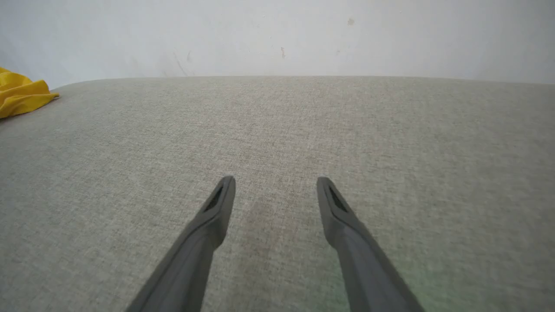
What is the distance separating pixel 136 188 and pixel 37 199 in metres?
0.08

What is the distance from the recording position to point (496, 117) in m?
0.16

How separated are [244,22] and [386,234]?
17.16 inches

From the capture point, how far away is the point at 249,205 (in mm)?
120

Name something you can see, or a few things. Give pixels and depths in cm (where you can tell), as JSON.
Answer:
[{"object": "garment", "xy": [19, 93]}, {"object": "pale wall", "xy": [277, 34], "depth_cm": 40.2}]

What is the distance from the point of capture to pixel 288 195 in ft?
0.40

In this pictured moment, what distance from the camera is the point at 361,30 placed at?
0.35 meters

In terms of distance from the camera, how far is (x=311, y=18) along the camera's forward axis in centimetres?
36.6

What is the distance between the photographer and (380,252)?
6.7 cm

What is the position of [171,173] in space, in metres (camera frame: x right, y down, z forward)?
(-0.071, 0.013, 0.146)

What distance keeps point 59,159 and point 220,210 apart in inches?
7.45

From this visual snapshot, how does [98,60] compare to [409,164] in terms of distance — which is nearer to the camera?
[409,164]

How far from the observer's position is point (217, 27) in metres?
0.43

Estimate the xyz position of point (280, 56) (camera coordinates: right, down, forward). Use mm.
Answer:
(10, -198, 428)

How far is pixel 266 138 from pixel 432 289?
12.8cm

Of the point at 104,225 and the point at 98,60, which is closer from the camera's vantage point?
the point at 104,225

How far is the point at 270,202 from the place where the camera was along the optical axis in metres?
0.12

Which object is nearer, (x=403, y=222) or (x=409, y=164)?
(x=403, y=222)
